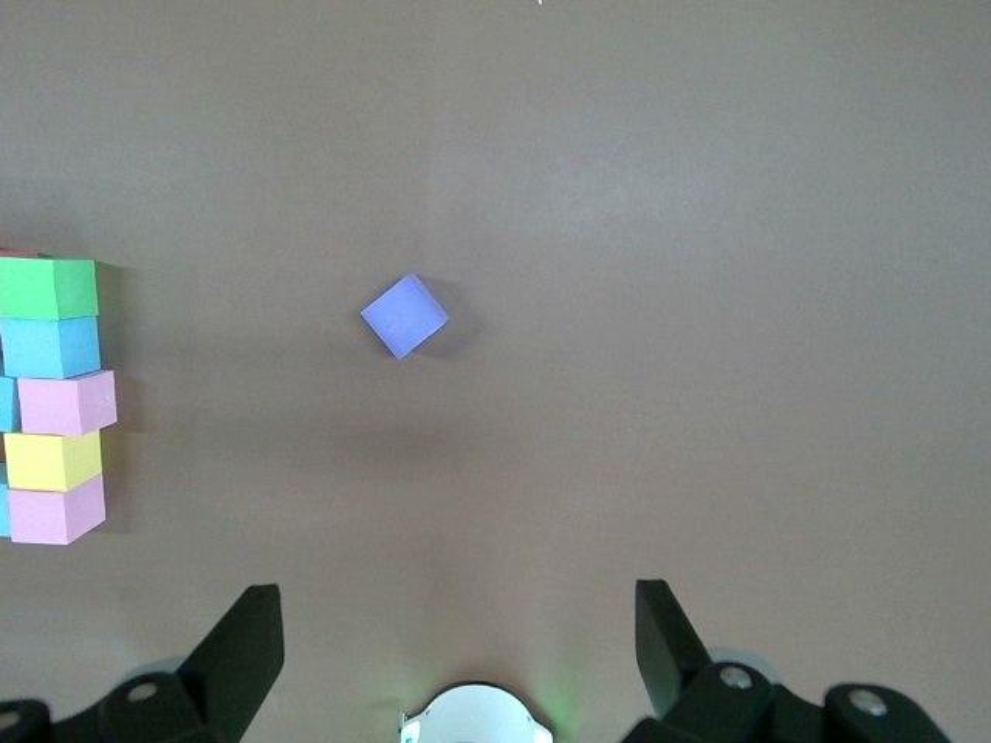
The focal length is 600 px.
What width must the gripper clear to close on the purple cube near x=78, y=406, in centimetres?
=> 5.7 centimetres
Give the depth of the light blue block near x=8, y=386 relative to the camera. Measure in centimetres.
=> 60.8 centimetres
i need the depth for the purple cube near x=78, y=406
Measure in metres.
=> 0.614 metres
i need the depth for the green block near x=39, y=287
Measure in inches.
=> 23.2 inches
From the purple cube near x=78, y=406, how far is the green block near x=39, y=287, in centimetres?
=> 12.4 centimetres
